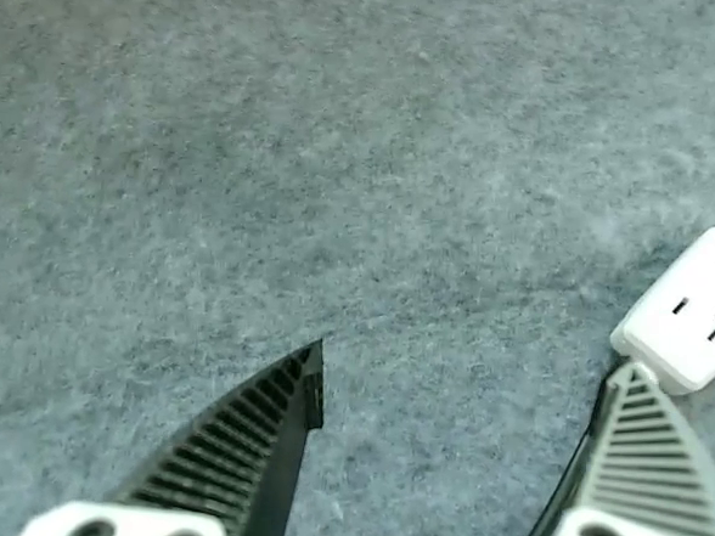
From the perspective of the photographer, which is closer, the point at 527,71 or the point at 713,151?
the point at 713,151

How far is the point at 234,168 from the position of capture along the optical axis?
23.5 cm

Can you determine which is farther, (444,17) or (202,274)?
(444,17)

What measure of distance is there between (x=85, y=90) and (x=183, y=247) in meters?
0.106

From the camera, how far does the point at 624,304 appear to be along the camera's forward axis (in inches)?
7.49

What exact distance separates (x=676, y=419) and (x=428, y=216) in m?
0.128

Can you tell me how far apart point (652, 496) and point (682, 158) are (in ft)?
0.538

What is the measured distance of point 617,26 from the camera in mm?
233

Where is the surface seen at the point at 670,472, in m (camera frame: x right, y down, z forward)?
(0.048, 0.032, 0.086)

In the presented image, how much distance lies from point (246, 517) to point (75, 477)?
149mm

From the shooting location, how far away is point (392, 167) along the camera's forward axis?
0.223 meters

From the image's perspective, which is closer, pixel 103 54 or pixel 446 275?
pixel 446 275

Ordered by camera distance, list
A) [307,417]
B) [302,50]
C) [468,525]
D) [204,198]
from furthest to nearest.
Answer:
1. [302,50]
2. [204,198]
3. [468,525]
4. [307,417]

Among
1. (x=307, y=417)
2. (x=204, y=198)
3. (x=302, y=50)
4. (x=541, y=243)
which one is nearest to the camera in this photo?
(x=307, y=417)

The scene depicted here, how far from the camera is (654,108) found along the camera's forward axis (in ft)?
0.709

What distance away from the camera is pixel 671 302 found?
172 mm

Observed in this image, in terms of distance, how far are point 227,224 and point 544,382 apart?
134mm

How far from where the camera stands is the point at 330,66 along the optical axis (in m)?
0.248

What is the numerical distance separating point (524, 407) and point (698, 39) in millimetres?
167

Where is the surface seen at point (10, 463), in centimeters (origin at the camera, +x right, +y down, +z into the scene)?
(-12.9, 7.3, 20.1)

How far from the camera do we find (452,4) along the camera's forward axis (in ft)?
0.824

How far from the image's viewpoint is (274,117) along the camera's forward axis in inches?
9.53

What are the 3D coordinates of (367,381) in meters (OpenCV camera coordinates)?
(0.004, 0.040, 0.192)
